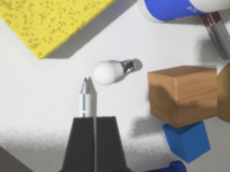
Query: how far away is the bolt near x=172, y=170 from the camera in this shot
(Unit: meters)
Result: Its depth is about 0.253 m.
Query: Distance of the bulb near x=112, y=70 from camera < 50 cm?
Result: Yep
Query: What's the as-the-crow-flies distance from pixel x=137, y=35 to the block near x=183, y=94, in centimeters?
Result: Looks like 7.8 cm.
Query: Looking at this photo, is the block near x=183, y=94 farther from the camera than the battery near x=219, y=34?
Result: Nope
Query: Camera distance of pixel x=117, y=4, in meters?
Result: Roughly 0.210 m from the viewpoint.
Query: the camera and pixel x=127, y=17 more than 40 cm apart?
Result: Nope
